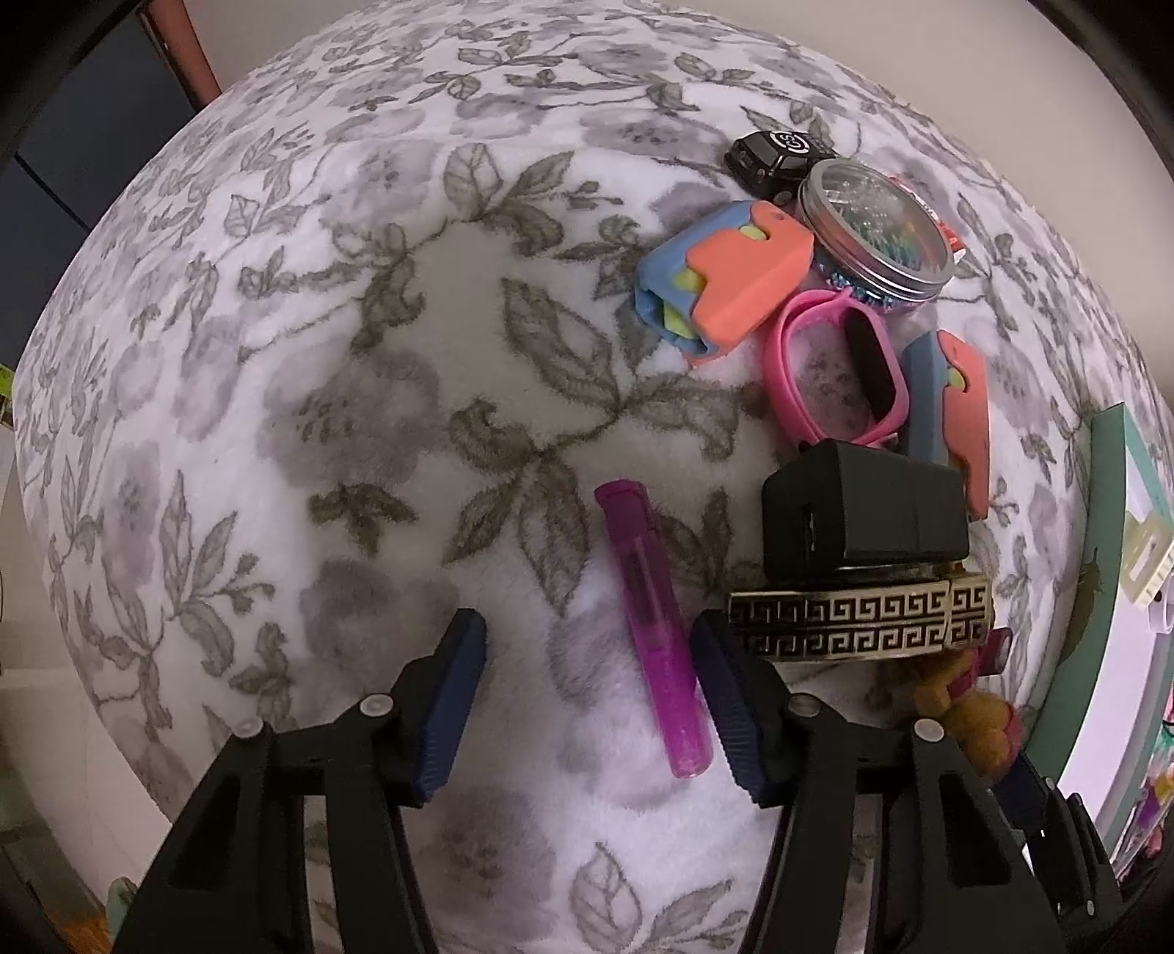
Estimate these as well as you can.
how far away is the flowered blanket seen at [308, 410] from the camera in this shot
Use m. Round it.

0.13m

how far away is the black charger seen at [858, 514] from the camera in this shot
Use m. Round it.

0.09m

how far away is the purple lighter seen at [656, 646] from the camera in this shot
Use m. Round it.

0.11m

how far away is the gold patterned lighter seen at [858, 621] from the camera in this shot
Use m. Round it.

0.10m

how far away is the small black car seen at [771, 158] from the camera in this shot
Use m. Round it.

0.13m

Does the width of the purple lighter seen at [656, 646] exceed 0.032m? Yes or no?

no

